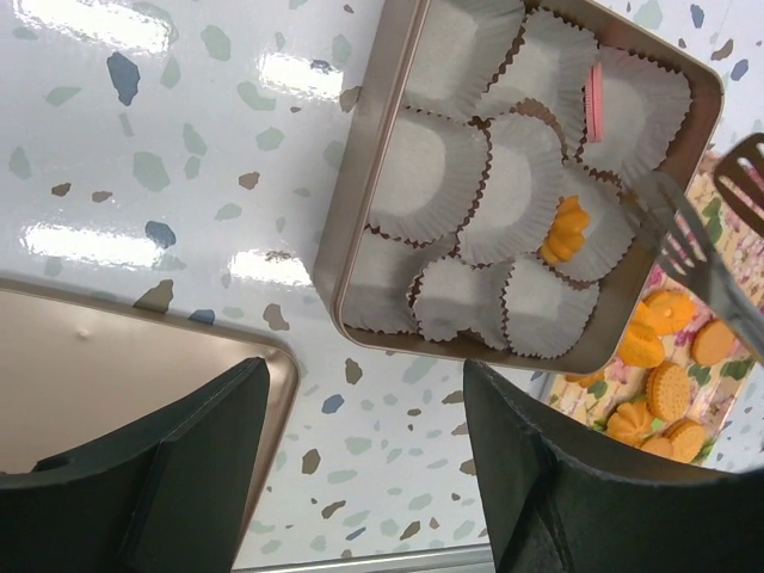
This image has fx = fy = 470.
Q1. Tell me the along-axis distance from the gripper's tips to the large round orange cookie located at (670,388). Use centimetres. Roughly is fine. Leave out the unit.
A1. 11

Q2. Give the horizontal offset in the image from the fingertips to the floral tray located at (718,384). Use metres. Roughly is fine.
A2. 0.31 right

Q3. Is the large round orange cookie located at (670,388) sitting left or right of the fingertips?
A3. right

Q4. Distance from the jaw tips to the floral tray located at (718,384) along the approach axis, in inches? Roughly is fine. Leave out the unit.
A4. 5

